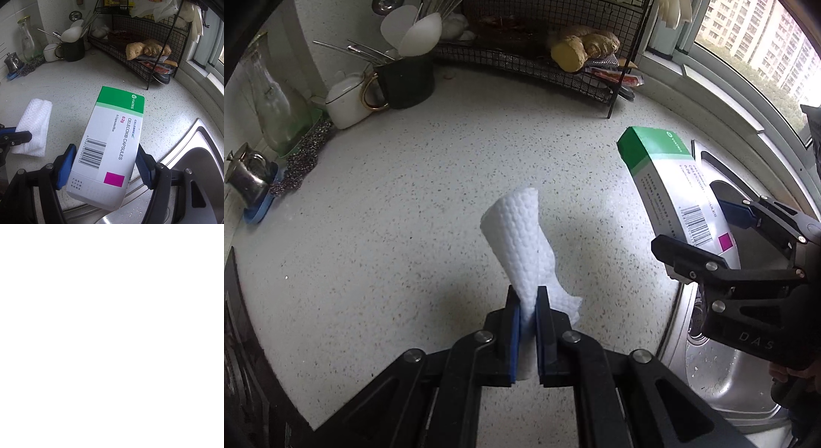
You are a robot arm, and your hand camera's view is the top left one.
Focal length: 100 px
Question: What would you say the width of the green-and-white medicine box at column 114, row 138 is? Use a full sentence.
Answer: A grasp on the green-and-white medicine box at column 114, row 138 requires a jaw opening of about 0.055 m.

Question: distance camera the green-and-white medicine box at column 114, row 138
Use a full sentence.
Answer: In camera coordinates, the green-and-white medicine box at column 114, row 138 has a depth of 0.099 m.

